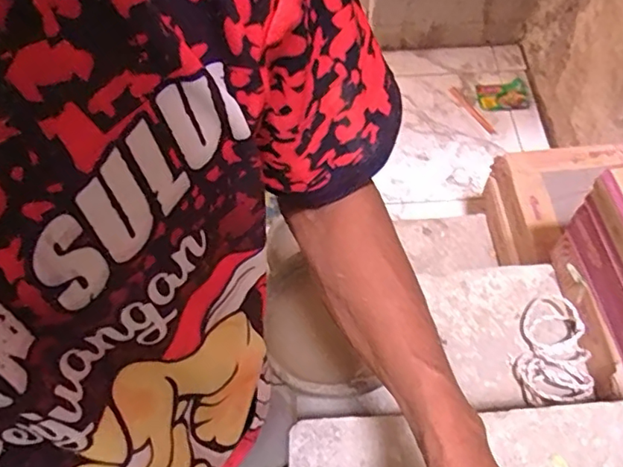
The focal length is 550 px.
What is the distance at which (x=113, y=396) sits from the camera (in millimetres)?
299

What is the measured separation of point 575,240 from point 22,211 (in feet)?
2.915

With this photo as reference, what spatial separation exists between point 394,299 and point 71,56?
0.265 meters

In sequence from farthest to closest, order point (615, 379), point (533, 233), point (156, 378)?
point (533, 233) → point (615, 379) → point (156, 378)

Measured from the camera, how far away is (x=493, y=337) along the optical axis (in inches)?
36.57

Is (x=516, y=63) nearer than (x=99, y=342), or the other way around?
(x=99, y=342)

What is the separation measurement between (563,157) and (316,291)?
0.709 m

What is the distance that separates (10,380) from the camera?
0.234 metres

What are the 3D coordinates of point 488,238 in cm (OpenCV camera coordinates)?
(42.4, 1.2, 131.9)

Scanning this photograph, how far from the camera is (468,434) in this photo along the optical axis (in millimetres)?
355

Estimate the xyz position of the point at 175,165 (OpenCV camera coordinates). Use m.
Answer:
(-0.060, -0.030, 0.243)

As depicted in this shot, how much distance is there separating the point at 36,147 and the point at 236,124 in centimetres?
8.9

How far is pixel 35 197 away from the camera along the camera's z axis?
204 mm

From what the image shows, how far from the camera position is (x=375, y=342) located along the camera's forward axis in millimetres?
388

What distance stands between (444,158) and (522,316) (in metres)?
0.833

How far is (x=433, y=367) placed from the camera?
1.202ft

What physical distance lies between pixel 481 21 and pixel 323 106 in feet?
5.578

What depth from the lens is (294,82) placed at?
11.06 inches

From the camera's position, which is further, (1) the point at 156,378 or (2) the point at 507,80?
(2) the point at 507,80

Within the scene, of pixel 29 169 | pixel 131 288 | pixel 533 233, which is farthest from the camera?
pixel 533 233

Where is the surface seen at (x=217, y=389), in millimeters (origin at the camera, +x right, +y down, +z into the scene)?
(-62, 104, 369)

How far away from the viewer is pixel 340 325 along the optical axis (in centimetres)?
41.7

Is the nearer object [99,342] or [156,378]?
[99,342]
